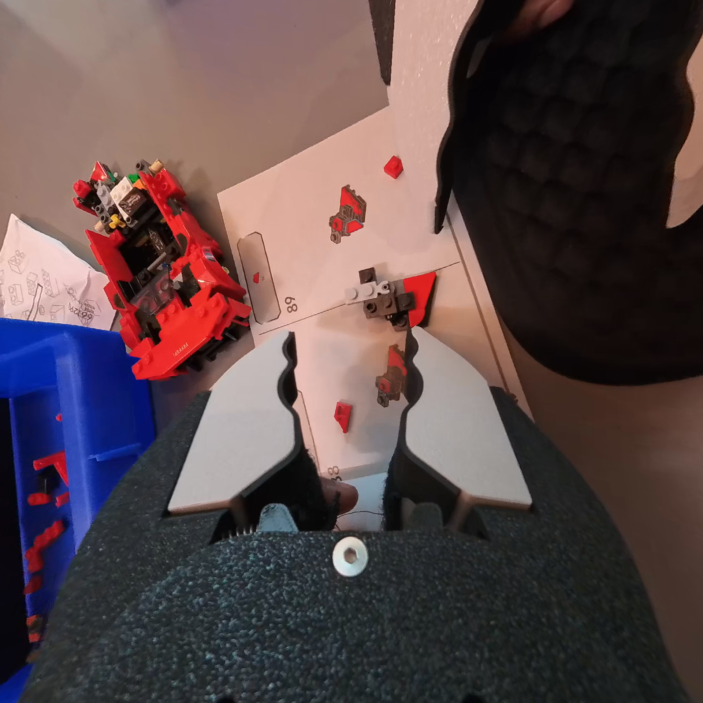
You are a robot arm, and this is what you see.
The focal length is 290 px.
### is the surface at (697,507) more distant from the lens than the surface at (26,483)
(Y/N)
N.

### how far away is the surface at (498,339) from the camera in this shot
5.3 inches.

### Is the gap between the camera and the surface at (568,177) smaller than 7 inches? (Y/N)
Y.

